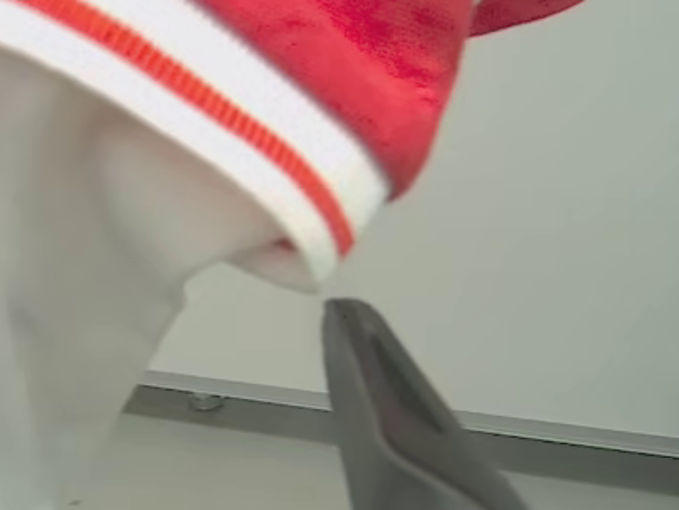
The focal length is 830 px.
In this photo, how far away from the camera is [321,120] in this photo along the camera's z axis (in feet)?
0.328

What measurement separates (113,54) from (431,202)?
605mm

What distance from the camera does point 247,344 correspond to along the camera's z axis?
0.784 metres

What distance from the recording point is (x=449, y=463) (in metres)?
0.087

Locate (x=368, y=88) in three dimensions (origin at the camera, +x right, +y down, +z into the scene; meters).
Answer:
(0.003, -0.020, 0.103)

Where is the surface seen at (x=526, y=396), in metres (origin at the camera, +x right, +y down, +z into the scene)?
(0.153, 0.120, 0.762)

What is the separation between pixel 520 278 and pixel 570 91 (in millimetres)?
154

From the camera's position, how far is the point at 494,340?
741 mm

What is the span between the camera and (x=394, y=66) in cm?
10.6

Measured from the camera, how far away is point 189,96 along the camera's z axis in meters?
0.091

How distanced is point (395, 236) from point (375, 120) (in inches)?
23.71

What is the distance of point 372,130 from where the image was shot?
4.05 inches

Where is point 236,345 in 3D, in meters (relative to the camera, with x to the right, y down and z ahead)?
(-0.097, 0.087, 0.786)

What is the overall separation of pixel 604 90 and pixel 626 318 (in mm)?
188

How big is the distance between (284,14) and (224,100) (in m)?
0.013

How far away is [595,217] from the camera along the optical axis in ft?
2.218

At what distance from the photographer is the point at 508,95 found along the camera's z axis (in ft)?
2.096
